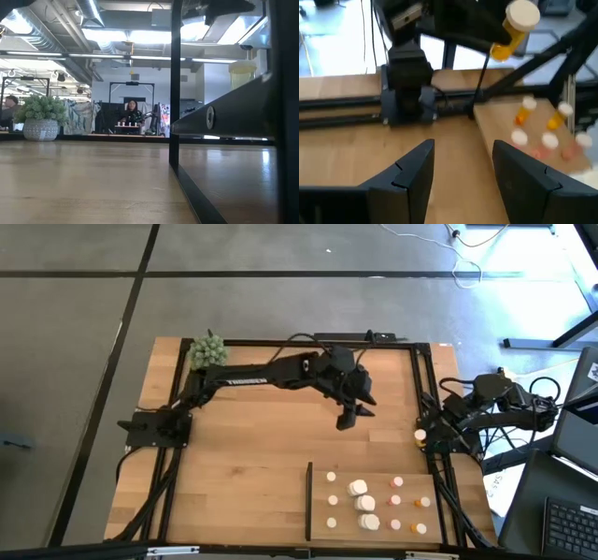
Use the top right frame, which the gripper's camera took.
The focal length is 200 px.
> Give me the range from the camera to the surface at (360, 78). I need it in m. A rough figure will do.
Approximately 0.53 m.
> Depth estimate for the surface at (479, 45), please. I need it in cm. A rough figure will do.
The depth is 21 cm.
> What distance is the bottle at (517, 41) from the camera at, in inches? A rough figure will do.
Depth: 8 in.
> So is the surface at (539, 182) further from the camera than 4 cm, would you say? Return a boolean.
True
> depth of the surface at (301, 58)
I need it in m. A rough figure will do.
It's 1.78 m away.
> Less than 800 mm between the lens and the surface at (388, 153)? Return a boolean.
True
